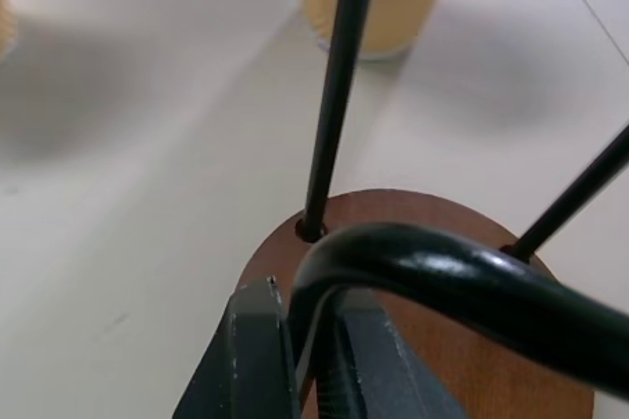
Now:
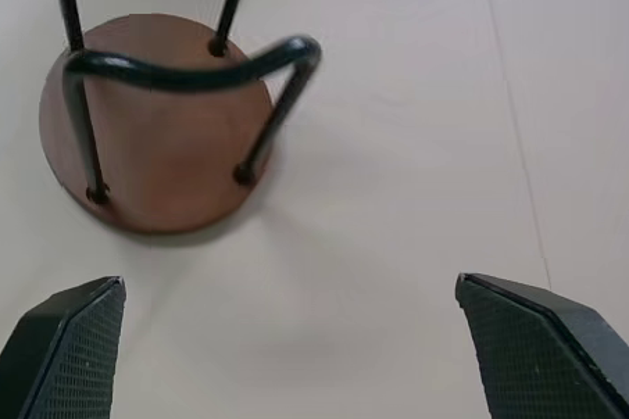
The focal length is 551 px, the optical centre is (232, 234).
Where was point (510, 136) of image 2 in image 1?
out of view
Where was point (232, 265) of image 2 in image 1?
out of view
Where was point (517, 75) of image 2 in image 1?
out of view
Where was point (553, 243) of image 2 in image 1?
out of view
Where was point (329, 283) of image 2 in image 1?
out of view
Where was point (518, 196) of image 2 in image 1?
out of view
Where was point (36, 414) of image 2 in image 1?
on the gripper
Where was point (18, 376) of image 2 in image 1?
on the gripper
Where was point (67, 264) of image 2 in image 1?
out of view
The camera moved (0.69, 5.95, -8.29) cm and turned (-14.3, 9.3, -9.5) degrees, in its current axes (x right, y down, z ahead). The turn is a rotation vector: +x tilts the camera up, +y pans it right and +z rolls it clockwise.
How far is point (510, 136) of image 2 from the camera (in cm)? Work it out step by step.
In image 1: out of view, so can't triangulate
Estimated depth ≈ 29.7 cm
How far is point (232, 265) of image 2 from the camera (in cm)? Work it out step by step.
In image 1: out of view, so can't triangulate
Estimated depth ≈ 24.9 cm
